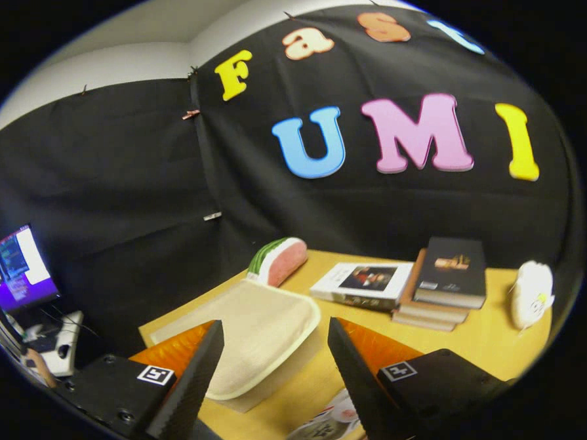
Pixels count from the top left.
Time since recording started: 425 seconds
- Next, the distance between the white book at <363, 283> and the spot at pixel <155, 199>. Measure in cm. Just the number.
= 109.1
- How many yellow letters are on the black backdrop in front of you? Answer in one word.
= Two
- does the white book at <363, 283> sit closer to the lens than the toy watermelon slice at <278, 260> does
= yes
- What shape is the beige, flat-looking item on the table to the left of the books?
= It is roughly rectangular with rounded corners.
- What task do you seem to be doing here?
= You seem to be handling objects on a table with a gripper, though the exact task isn't clear from this photo.
- Depth comparison between the spot at pixel <288, 81> and the spot at pixel <385, 107>: which is farther?
= spot at pixel <288, 81>
- Is the spot at pixel <155, 199> less than 200 centimetres away from where the picture was taken?
= yes
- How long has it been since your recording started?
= It has been 425 seconds since the recording started.
